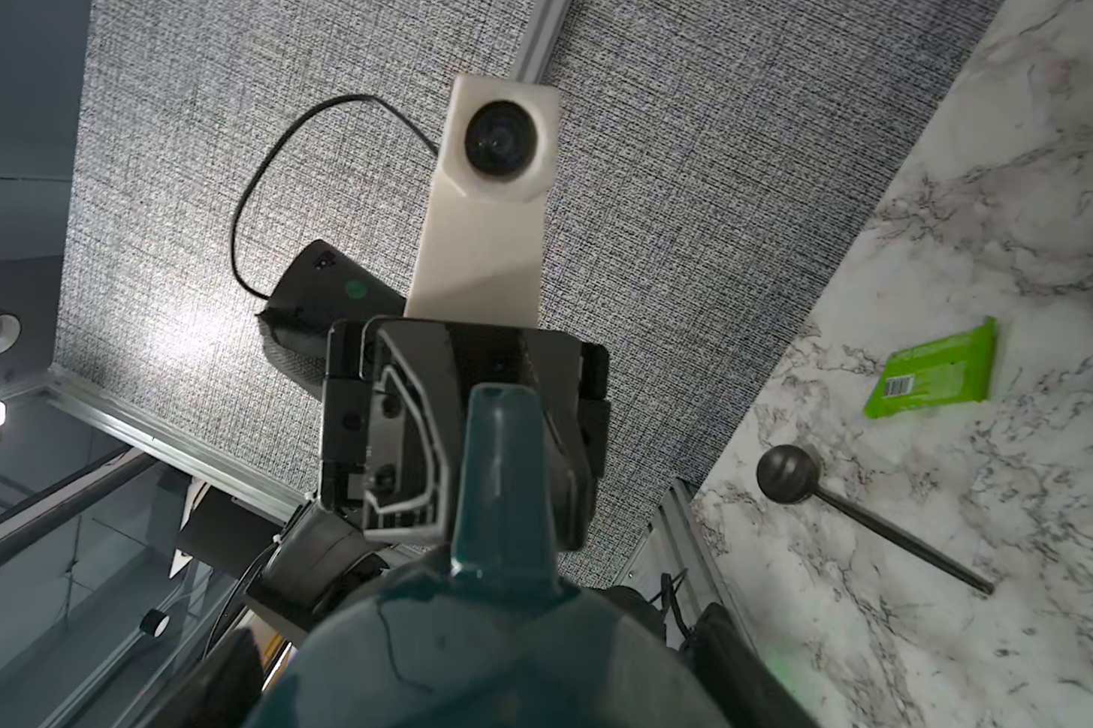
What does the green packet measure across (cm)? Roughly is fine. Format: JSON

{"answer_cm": 5}

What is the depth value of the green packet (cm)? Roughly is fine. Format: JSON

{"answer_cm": 34}

